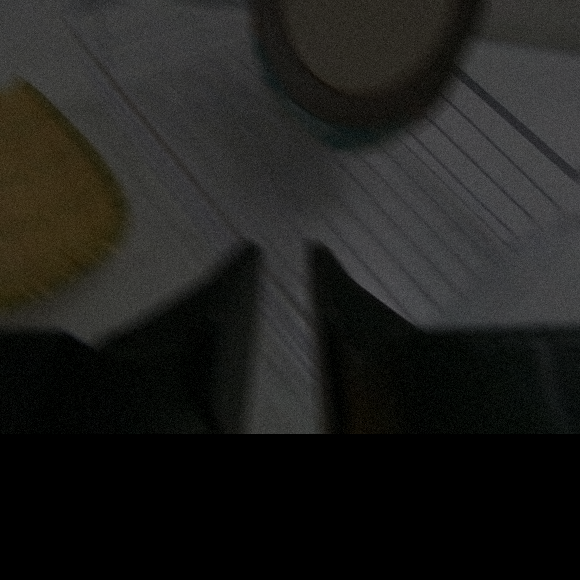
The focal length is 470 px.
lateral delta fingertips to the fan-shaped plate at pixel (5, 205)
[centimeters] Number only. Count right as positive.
-23.7

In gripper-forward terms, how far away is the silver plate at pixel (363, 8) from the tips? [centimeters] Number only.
24.2

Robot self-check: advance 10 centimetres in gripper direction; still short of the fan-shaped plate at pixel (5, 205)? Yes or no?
Yes

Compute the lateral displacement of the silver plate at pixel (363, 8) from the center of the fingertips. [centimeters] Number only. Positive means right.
+5.3

